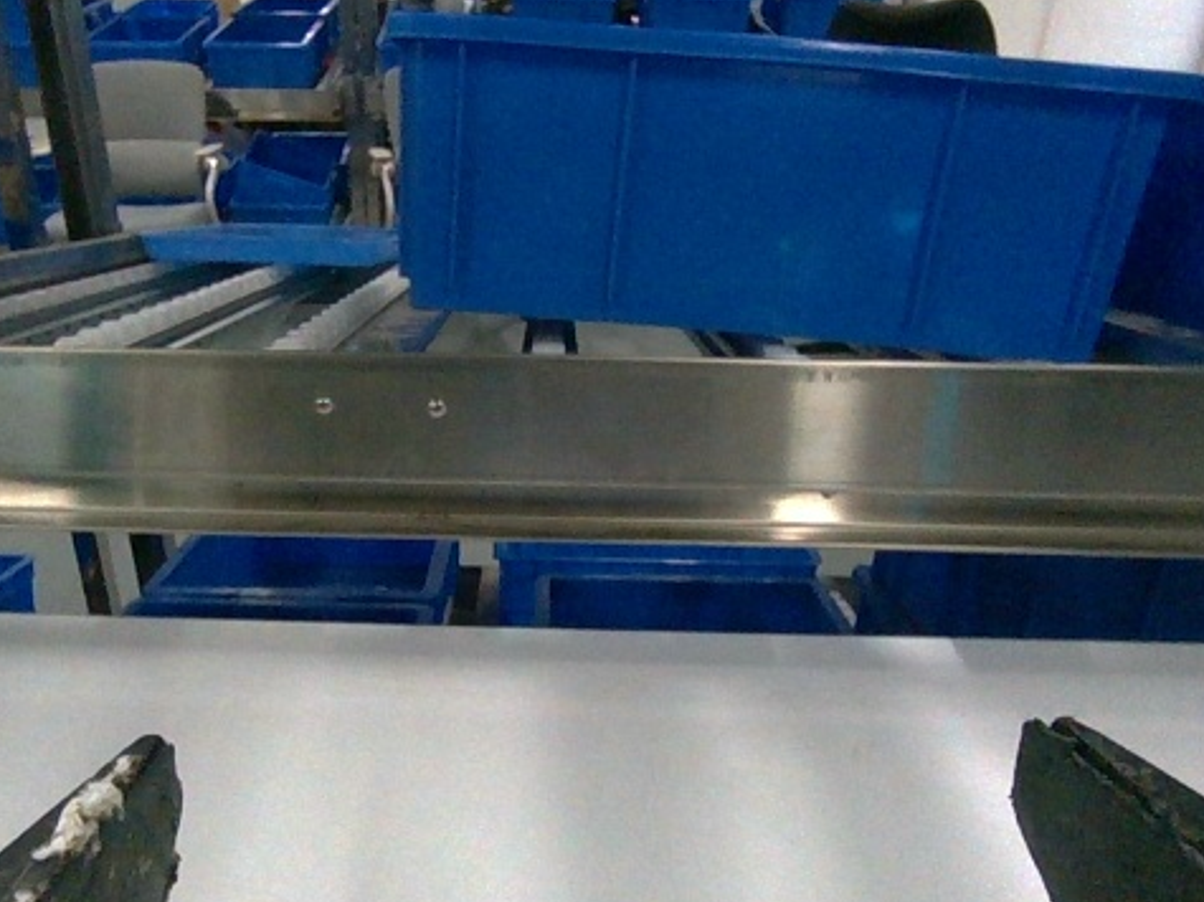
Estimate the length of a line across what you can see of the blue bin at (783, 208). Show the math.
Physical size ~ 16.9 cm
Endpoints: (772, 336), (798, 40)
Size in the image = sqrt((798 - 772)**2 + (336 - 40)**2) = 297 px
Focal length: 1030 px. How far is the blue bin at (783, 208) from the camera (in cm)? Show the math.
Distance = focal length * physical size / size in the image = 1030 * 16.9 / 297 = 58.6 cm
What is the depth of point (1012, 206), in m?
0.601
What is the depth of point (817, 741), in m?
0.527
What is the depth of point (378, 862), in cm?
44.7
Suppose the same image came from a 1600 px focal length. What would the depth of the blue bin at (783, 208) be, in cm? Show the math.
Distance = focal length * physical size / size in the image = 1600 * 16.9 / 297 = 91.0 cm
